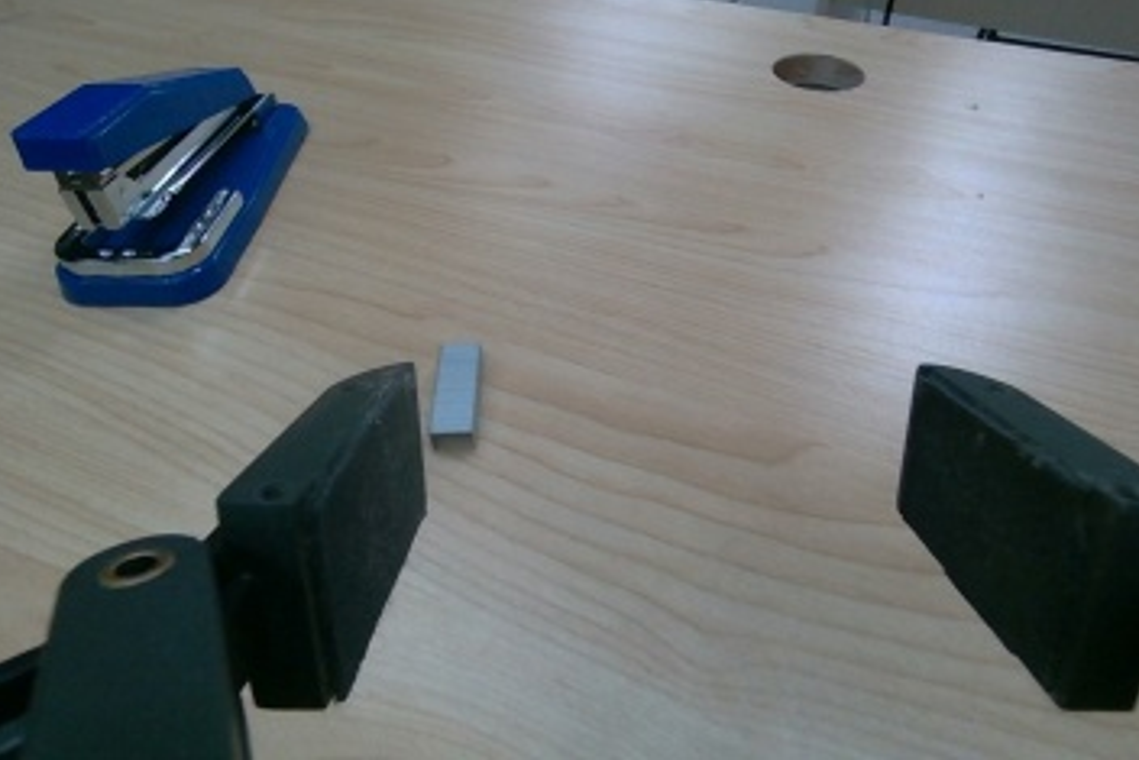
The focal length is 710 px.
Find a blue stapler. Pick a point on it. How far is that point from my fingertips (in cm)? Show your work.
Where the fingertips would meet: at (662, 412), depth ~ 11.2 cm
Blue stapler: at (166, 150), depth ~ 25.5 cm
Ahead = object depth - fingertip depth = 25.5 - 11.2 = 14.3 cm
Right of the fingertips ~ -17.0 cm
Down from the fingertips ~ -8.7 cm
Total distance = sqrt(ahead**2 + right**2 + down**2) = sqrt(14.3**2 + (-17.0)**2 + (-8.7)**2) = 23.9 cm
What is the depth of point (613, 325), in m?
0.239
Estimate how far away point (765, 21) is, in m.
0.435
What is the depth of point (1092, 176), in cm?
30.4
